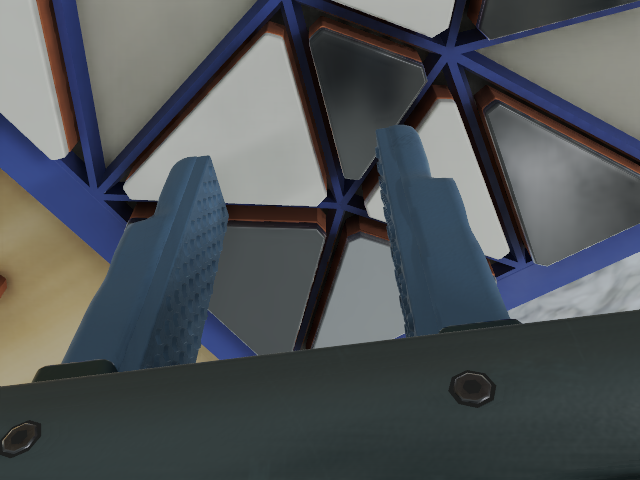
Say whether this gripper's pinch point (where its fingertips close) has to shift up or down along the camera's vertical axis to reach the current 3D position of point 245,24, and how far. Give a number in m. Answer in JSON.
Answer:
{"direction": "up", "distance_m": 0.044}

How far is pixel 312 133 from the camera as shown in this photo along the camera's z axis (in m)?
0.181

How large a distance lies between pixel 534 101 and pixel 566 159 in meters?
0.021

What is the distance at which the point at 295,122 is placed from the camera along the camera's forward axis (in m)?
0.169

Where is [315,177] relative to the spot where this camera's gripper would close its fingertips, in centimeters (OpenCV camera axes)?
(0.4, -0.2, 2.9)

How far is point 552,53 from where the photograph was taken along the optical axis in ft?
0.567

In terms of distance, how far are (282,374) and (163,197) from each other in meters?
0.079

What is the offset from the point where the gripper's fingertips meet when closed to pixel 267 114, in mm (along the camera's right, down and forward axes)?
(-10, -20, 16)

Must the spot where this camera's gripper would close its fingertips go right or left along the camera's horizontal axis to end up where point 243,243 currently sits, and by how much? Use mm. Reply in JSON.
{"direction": "left", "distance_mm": 21}

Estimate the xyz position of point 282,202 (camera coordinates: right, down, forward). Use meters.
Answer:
(-0.012, -0.012, 0.186)

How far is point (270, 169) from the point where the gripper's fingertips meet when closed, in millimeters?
29

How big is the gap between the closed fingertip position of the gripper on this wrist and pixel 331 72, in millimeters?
33

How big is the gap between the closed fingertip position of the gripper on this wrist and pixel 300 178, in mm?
29

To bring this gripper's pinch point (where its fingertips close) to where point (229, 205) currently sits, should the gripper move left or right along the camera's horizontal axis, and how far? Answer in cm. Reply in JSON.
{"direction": "left", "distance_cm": 2.7}

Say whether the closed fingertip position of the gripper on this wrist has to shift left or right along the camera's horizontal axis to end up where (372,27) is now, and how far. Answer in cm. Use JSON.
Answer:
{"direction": "right", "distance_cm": 2.1}

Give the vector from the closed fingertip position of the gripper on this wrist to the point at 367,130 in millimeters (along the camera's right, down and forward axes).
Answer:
(20, -16, 20)

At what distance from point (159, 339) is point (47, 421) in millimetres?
32

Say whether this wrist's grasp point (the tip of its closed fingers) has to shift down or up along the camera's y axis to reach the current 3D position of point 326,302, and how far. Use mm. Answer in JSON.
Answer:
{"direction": "down", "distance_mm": 41}

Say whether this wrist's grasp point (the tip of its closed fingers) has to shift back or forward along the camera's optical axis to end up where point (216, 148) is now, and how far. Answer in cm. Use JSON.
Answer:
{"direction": "forward", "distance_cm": 2.3}

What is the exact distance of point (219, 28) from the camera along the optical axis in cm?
16.8
